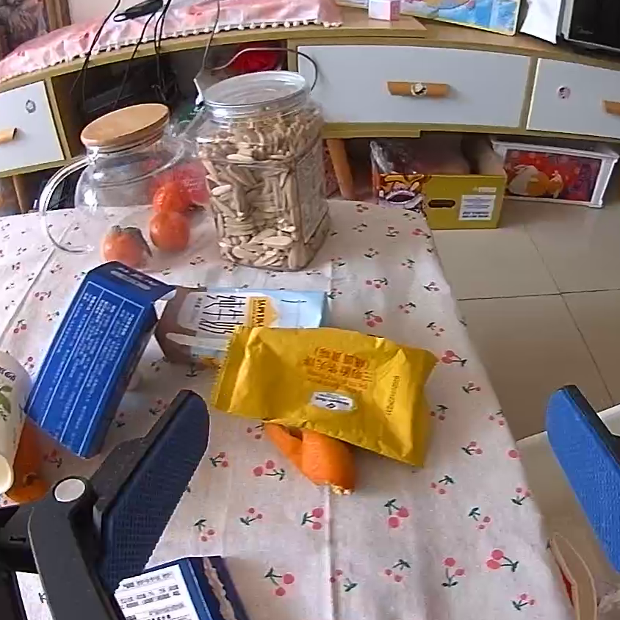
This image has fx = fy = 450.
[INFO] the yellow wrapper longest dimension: 4.9 in
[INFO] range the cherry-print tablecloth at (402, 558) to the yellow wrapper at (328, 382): 4.4 in
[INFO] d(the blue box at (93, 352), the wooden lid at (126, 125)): 7.9 in
